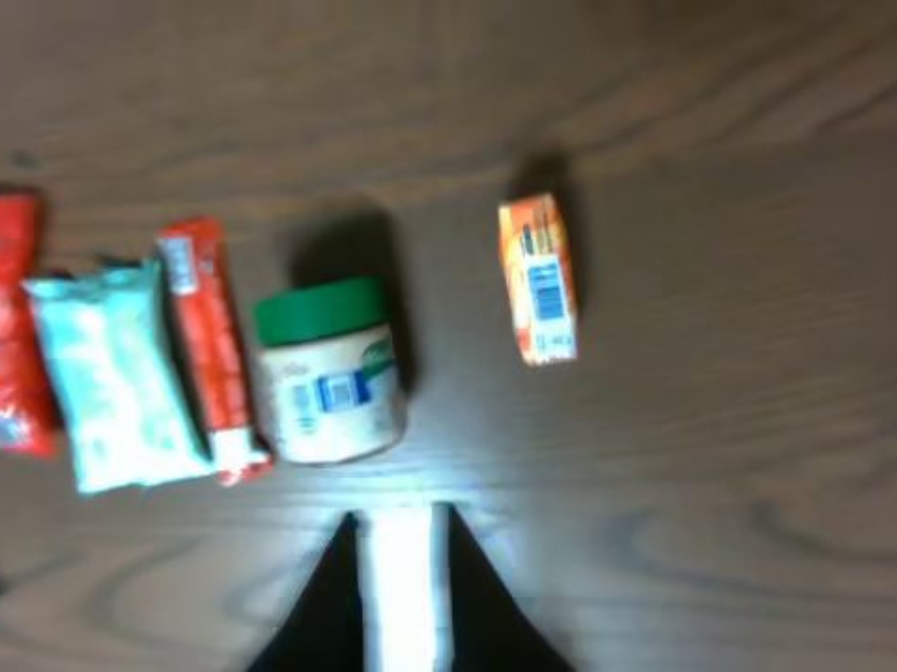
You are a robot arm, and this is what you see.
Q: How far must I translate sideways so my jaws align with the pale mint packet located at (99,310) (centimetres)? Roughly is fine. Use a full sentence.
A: The horizontal offset in the image from the tool tip to the pale mint packet located at (99,310) is 16 centimetres to the left.
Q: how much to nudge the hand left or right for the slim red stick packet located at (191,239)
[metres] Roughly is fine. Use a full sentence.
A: For the fingers to line up with the slim red stick packet located at (191,239), the hand should shift 0.11 metres to the left.
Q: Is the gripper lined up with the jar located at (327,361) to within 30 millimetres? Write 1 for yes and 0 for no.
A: 0
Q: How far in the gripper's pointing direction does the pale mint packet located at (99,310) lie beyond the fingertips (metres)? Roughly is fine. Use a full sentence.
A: The remaining forward travel before the fingers are even with the pale mint packet located at (99,310) is 0.24 metres.
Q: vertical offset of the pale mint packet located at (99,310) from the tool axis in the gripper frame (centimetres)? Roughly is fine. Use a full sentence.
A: The up/down move of the end effector in its own frame that lines it up with the pale mint packet located at (99,310) is 6 centimetres down.
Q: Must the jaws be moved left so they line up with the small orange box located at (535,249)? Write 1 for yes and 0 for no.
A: 0
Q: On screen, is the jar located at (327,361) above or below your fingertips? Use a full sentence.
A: The jar located at (327,361) appears above the fingertips in the photo.
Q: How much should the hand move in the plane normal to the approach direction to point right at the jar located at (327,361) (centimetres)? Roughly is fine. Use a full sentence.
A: The in-plane displacement from the gripper axis to the jar located at (327,361) amounts to 3 centimetres to the left and 6 centimetres down.
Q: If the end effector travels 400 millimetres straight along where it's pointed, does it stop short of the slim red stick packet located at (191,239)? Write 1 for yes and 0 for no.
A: 0
